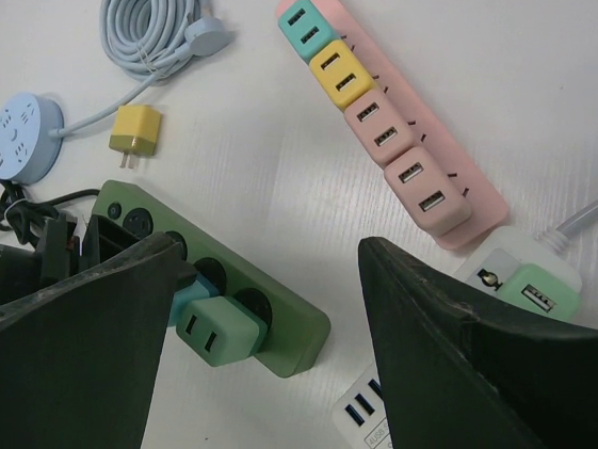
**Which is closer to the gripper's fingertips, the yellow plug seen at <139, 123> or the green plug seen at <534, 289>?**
the green plug

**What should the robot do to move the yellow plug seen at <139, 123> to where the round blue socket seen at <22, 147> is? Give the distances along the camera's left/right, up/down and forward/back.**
left 0.164 metres, then down 0.014 metres, then forward 0.087 metres

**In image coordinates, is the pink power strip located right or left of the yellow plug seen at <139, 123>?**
right

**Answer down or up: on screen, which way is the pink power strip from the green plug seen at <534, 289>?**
up

